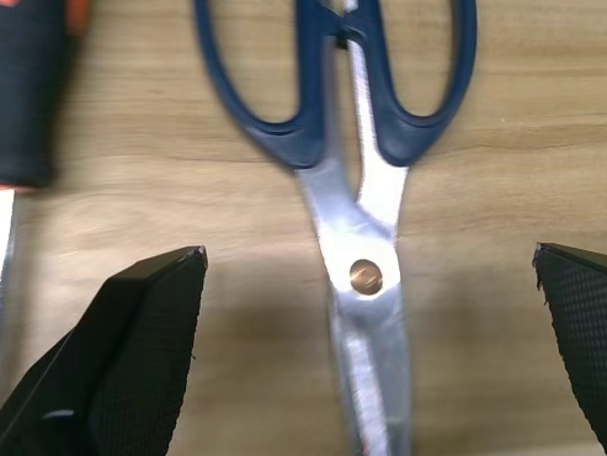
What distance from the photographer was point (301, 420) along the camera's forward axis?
0.128m

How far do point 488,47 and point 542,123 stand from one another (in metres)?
0.031

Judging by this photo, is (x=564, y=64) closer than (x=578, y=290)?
No

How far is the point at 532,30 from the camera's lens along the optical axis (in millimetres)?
155

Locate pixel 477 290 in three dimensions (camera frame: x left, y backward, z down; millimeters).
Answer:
(-50, -137, 18)

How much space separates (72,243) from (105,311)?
6.7 centimetres

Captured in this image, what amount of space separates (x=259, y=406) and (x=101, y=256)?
0.186ft

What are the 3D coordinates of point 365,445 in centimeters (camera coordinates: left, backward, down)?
(-1.6, -12.4, 5.5)

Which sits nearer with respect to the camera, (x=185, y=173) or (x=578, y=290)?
(x=578, y=290)

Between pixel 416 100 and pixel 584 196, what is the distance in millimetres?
61

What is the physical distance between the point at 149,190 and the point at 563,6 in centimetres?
14.9

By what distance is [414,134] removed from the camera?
138 millimetres

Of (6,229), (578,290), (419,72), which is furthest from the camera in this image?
(419,72)

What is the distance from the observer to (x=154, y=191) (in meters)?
0.136

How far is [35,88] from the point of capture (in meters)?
0.126

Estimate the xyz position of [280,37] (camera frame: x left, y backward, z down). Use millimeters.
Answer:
(7, -148, -59)

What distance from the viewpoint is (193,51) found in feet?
0.474

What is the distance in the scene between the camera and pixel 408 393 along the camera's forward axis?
0.416 feet

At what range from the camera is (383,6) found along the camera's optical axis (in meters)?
0.152

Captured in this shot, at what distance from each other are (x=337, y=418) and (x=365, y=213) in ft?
0.181

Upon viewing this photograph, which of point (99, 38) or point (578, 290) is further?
point (99, 38)

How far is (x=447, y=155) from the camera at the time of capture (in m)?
0.145

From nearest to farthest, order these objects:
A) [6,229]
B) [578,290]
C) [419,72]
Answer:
[578,290] < [6,229] < [419,72]
